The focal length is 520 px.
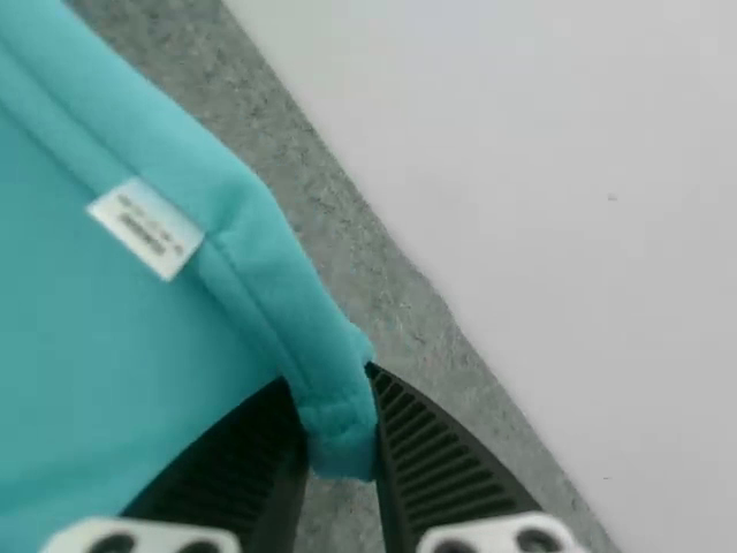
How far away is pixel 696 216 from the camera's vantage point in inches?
11.58

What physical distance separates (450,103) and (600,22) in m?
0.094

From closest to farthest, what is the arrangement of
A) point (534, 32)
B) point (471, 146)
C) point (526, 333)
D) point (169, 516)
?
point (169, 516), point (534, 32), point (471, 146), point (526, 333)

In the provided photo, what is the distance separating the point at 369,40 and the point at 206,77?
11.3cm

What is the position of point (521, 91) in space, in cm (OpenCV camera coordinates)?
(8.4, -11.0, 30.8)

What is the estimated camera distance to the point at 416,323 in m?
0.348

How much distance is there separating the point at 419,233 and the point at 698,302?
18.2 cm

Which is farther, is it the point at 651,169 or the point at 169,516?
the point at 651,169

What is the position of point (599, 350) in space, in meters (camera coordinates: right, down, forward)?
(0.154, 0.052, 0.366)

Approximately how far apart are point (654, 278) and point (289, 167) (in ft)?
0.763

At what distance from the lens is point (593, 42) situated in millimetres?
278

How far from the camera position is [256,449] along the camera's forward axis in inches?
3.75

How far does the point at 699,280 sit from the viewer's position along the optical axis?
0.310 metres

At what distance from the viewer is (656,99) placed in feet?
0.905

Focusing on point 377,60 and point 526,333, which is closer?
point 377,60

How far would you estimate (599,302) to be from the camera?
0.348 meters

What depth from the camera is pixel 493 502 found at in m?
0.082

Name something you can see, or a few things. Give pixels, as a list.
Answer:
- white label (147, 229)
